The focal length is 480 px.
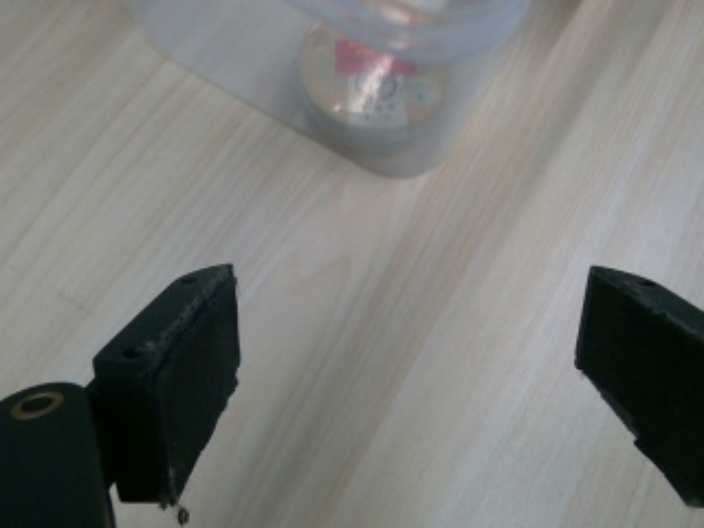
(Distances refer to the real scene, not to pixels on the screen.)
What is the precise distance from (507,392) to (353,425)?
0.067 metres

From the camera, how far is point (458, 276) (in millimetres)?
216

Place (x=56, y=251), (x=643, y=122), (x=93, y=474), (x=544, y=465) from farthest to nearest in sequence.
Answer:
1. (x=643, y=122)
2. (x=56, y=251)
3. (x=544, y=465)
4. (x=93, y=474)

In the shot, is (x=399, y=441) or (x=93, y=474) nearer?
(x=93, y=474)

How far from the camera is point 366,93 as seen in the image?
21.1 centimetres

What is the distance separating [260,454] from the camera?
0.640 ft

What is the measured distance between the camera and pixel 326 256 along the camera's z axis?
21.8 centimetres

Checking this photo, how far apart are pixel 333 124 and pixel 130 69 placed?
115 millimetres

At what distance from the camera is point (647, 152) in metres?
0.234

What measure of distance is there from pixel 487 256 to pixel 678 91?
0.143 m

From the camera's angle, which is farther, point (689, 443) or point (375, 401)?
point (375, 401)

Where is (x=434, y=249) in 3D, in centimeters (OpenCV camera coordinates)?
(3.8, -0.7, 21.9)

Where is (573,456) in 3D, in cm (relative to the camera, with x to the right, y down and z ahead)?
(9.2, 8.0, 19.5)

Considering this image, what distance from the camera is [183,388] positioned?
0.073 m

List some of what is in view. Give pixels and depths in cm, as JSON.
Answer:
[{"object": "red-and-white label", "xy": [370, 82], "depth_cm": 21.3}]

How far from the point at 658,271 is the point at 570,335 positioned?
55 mm

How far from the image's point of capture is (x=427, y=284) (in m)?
0.214

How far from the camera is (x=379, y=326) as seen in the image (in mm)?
209
